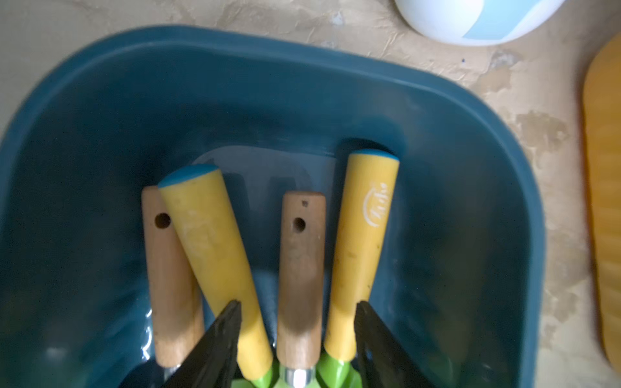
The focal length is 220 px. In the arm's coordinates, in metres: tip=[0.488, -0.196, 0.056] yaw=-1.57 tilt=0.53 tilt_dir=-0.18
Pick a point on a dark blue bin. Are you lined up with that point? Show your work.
Dark blue bin: pixel (82, 143)
Going straight down, the gripper lands at: (300, 300)
Gap right in the image ≈ -0.072 m
Gap up in the image ≈ 0.063 m
Image right, in the arm's axes = (cos(yaw), sin(yaw)) = (cos(-1.57), sin(-1.57)) = (0.001, -1.000)
Image up, in the arm's axes = (-sin(yaw), cos(yaw)) = (1.000, 0.001)
Move = gap right × image right + gap up × image up = -0.072 × (0.001, -1.000) + 0.063 × (1.000, 0.001) = (0.063, 0.072) m
Target = tip + move = (0.488, -0.196) + (0.063, 0.072) = (0.551, -0.124) m
Length of the move = √(0.063² + 0.072²) = 0.096 m
Lined up (within 0.02 m)? 0.096 ≥ 0.02, so no
